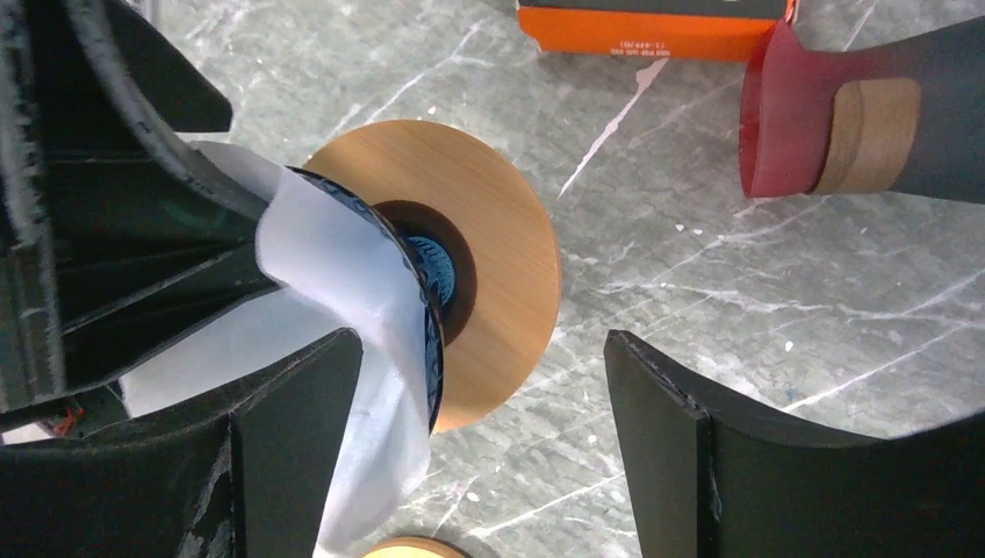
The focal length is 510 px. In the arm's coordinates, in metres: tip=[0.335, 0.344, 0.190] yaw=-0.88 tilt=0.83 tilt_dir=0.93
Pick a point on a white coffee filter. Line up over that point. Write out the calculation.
White coffee filter: pixel (337, 279)
Going straight down, the gripper lands at: (511, 321)
Gap right in the image ≈ -0.023 m
Gap up in the image ≈ 0.021 m
Image right, in the arm's axes = (cos(yaw), sin(yaw)) = (cos(-0.88), sin(-0.88)) = (0.637, -0.771)
Image up, in the arm's axes = (-sin(yaw), cos(yaw)) = (0.771, 0.637)
Move = gap right × image right + gap up × image up = -0.023 × (0.637, -0.771) + 0.021 × (0.771, 0.637) = (0.002, 0.031) m
New position = tip + move = (0.335, 0.344) + (0.002, 0.031) = (0.337, 0.375) m
Length of the move = √(0.002² + 0.031²) = 0.031 m
Lined up before moving (within 0.02 m)? 0.031 ≥ 0.02, so no
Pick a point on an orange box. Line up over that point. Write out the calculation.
Orange box: pixel (651, 28)
Going straight down, the gripper lands at: (511, 321)
Gap right in the image ≈ 0.050 m
Gap up in the image ≈ 0.137 m
Image right, in the arm's axes = (cos(yaw), sin(yaw)) = (cos(-0.88), sin(-0.88)) = (0.637, -0.771)
Image up, in the arm's axes = (-sin(yaw), cos(yaw)) = (0.771, 0.637)
Move = gap right × image right + gap up × image up = 0.050 × (0.637, -0.771) + 0.137 × (0.771, 0.637) = (0.137, 0.049) m
New position = tip + move = (0.335, 0.344) + (0.137, 0.049) = (0.472, 0.393) m
Length of the move = √(0.137² + 0.049²) = 0.145 m
Lined up before moving (within 0.02 m)? 0.145 ≥ 0.02, so no
